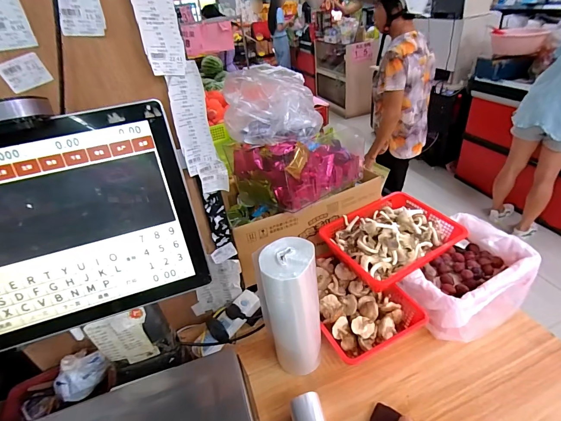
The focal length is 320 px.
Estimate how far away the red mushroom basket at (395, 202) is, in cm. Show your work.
Endpoints: (319, 230), (467, 234)
Actual span ≈ 37.6 cm
Span in pixels = √((467 − 319)² + (234 − 230)²) = 148 px
Depth = focal length × actual span ÷ span in pixels = 320 × 37.6 ÷ 148 = 81.3 cm
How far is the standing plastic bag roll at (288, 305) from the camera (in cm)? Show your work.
Endpoints: (285, 237), (295, 375)
Actual span ≈ 27.8 cm
Span in pixels = √((295 − 285)² + (375 − 237)²) = 138 px
Depth = focal length × actual span ÷ span in pixels = 320 × 27.8 ÷ 138 = 64.5 cm
